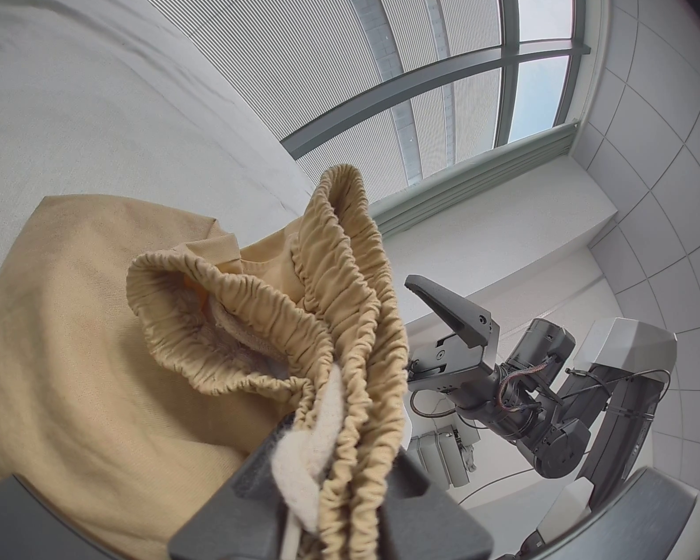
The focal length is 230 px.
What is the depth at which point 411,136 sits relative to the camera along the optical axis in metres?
1.37

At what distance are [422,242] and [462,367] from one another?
1.94 metres

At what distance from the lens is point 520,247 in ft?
5.61

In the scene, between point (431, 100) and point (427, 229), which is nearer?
point (431, 100)

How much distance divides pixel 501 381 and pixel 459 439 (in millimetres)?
2172

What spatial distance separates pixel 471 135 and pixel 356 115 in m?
1.02

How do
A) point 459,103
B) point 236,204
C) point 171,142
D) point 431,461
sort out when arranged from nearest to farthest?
point 171,142 < point 236,204 < point 459,103 < point 431,461

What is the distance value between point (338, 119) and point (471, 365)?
53.77 inches

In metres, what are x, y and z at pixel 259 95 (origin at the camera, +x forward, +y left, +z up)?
(0.910, 0.422, 0.932)

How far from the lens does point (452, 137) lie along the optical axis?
146.8 cm

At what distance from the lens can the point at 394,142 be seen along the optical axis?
1.37m

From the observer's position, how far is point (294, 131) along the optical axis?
117.7cm

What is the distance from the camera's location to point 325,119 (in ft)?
3.75

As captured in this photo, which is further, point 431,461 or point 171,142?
point 431,461

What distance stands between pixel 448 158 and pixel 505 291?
1.43 metres

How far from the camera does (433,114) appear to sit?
126.6 cm

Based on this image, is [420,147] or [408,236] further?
[408,236]

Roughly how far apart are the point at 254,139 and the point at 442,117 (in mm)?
1306

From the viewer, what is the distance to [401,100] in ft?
3.58

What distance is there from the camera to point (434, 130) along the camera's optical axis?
1.38 meters

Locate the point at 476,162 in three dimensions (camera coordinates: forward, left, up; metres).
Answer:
(1.581, -0.996, 0.916)

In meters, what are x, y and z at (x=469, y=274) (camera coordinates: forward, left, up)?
(1.799, -0.992, 0.051)

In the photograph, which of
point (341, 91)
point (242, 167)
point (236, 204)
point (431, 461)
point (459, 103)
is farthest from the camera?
point (431, 461)
